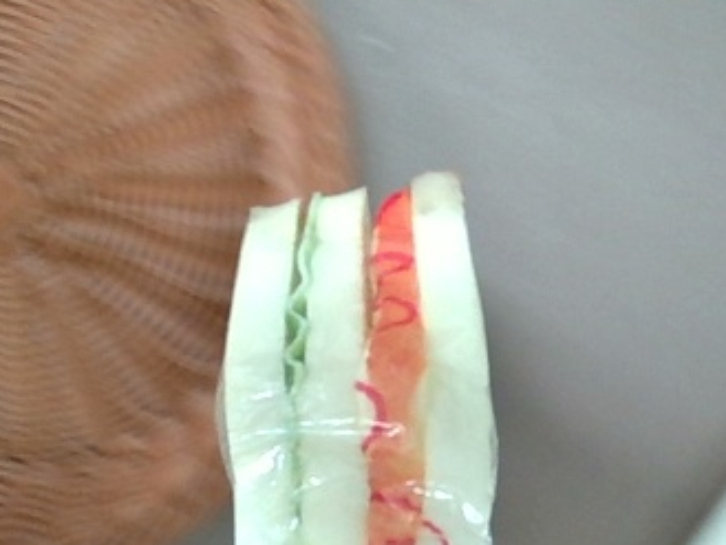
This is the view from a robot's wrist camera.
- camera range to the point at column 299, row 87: 29.5 centimeters
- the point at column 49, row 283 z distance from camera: 36.3 centimeters
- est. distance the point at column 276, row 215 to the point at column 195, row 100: 18.8 centimeters
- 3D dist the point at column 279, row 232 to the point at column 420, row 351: 3.9 centimeters
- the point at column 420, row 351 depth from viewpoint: 14.8 centimeters
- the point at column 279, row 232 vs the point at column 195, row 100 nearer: the point at column 279, row 232
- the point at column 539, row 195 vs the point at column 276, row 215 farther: the point at column 539, row 195
